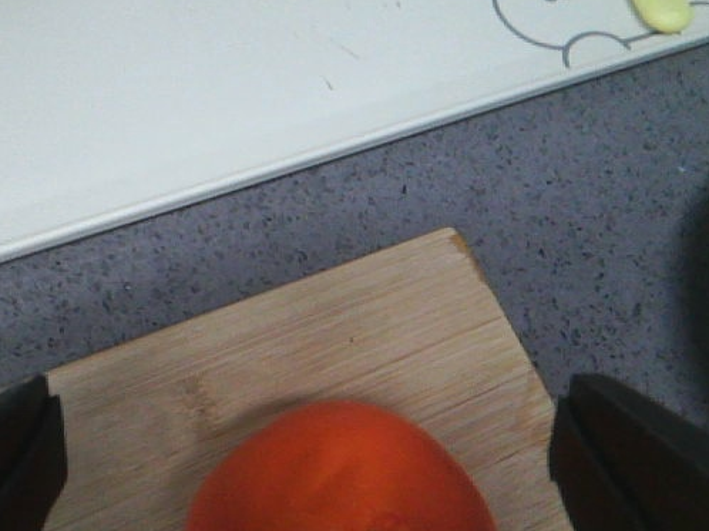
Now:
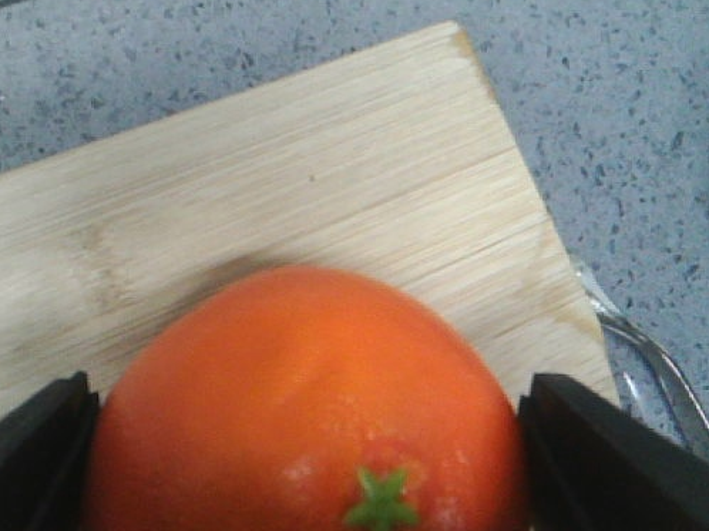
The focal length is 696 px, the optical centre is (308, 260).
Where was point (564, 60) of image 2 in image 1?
[540, 251]
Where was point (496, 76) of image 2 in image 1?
[488, 263]
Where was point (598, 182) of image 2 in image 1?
[575, 343]
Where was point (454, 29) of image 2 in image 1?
[452, 232]
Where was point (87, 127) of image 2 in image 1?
[187, 306]
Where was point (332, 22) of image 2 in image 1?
[363, 228]
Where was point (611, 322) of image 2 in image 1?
hidden
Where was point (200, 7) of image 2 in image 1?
[268, 221]
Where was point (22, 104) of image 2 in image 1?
[142, 291]
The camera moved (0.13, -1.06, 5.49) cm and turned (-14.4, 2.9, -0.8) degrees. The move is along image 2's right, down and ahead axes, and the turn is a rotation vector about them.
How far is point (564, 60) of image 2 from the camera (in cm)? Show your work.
In image 1: (540, 251)
Lens distortion: small
Without the rotation = (540, 251) rotated by (14.4, -2.9, 0.8) degrees = (510, 76)
Shift in x = 510 − 564 = -54 px
Pixels from centre = 510 − 308 = 202 px
Depth = (focal length × move right − pixels from centre × move ahead) ÷ shift = (696 × 0.13 − 202 × 5.49) ÷ (-54) = (90.48 − 1108.98) ÷ (-54) = -1018.5 ÷ (-54) = 18.9 cm
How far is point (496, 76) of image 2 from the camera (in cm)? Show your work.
In image 1: (488, 263)
Lens distortion: small
Without the rotation = (488, 263) rotated by (14.4, -2.9, 0.8) degrees = (457, 88)
Shift in x = 457 − 496 = -39 px
Pixels from centre = 457 − 308 = 149 px
Depth = (focal length × move right − pixels from centre × move ahead) ÷ shift = (696 × 0.13 − 149 × 5.49) ÷ (-39) = (90.48 − 818.01) ÷ (-39) = -727.53 ÷ (-39) = 18.7 cm
